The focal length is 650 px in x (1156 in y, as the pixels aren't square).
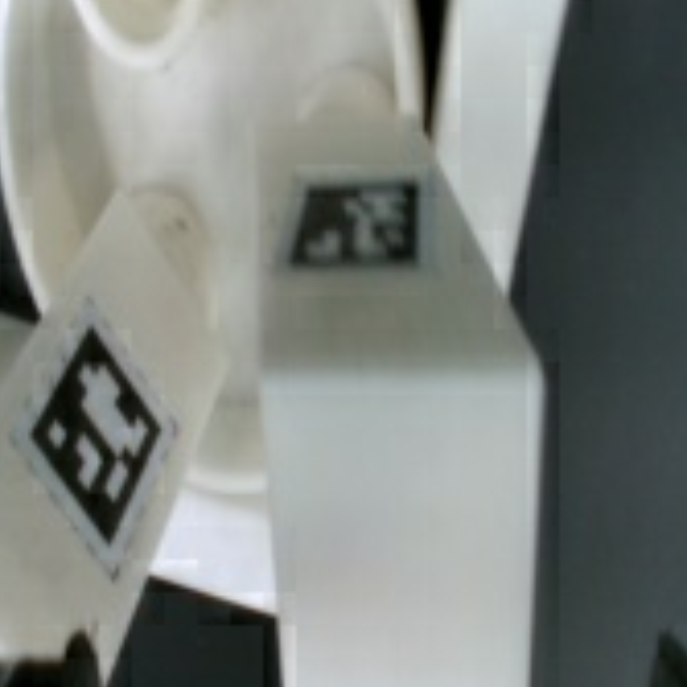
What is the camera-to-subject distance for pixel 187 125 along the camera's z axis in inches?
6.59

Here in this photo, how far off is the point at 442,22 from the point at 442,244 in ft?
0.247

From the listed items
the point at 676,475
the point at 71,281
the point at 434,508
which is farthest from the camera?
the point at 676,475

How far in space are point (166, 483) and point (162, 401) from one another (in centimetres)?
1.1

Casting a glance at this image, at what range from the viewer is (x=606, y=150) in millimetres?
166

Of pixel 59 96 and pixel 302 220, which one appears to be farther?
pixel 59 96

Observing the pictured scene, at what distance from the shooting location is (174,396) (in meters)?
0.147

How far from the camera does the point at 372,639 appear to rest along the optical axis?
88mm

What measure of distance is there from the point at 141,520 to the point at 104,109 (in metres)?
0.068

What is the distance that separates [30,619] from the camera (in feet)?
0.378

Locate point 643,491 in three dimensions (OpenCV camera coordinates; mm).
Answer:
(89, 25, 195)

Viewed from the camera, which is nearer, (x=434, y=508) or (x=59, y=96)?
(x=434, y=508)

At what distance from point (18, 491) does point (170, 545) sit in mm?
67

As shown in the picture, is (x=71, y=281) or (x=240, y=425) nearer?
(x=71, y=281)

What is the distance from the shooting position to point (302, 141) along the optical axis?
0.418 feet

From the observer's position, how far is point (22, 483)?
0.120 metres

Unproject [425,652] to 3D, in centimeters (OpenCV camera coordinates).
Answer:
(1.1, 2.3, 8.8)

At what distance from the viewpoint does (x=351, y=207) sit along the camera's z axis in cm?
10.4

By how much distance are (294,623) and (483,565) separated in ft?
0.086

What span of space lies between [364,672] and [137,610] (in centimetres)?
16.5

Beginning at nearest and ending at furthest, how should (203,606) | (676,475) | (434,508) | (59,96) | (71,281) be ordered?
1. (434,508)
2. (71,281)
3. (59,96)
4. (676,475)
5. (203,606)

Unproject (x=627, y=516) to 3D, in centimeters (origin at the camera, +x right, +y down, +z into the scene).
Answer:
(8.6, 2.9, 19.8)

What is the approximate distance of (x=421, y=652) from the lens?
0.088 meters
